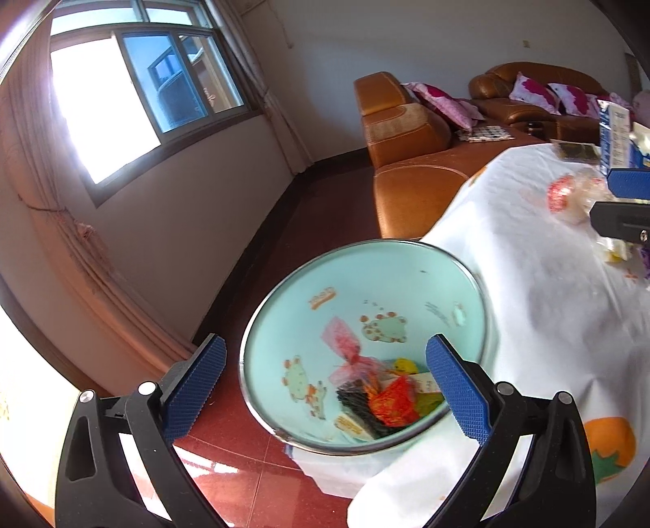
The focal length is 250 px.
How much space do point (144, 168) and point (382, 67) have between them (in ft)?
7.437

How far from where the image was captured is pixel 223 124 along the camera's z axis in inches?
58.15

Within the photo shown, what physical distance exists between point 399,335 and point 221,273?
47.66 inches

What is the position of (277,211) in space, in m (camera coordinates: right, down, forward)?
(-0.392, -0.453, 1.985)

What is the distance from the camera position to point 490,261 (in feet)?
0.581

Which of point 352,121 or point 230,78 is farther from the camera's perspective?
point 352,121

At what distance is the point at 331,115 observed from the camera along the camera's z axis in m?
2.243

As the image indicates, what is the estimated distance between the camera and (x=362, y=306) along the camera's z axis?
337 mm

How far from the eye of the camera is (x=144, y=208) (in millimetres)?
887

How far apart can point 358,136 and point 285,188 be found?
96.8 centimetres

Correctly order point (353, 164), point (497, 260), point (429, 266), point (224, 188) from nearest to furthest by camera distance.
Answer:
point (497, 260), point (429, 266), point (224, 188), point (353, 164)

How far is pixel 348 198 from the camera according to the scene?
1932mm

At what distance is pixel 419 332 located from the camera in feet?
1.072

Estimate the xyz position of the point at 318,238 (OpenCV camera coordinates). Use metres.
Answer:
(-0.043, -0.188, 1.624)

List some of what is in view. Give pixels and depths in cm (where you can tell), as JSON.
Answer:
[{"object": "pink wrapper", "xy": [345, 345]}, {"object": "red-orange wrapper", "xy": [392, 400]}, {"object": "mint-green trash bin", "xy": [284, 325], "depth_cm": 27.8}]

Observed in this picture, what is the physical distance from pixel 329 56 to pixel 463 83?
4.576 feet

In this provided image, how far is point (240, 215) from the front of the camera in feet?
5.165

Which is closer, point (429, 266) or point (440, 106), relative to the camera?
point (429, 266)
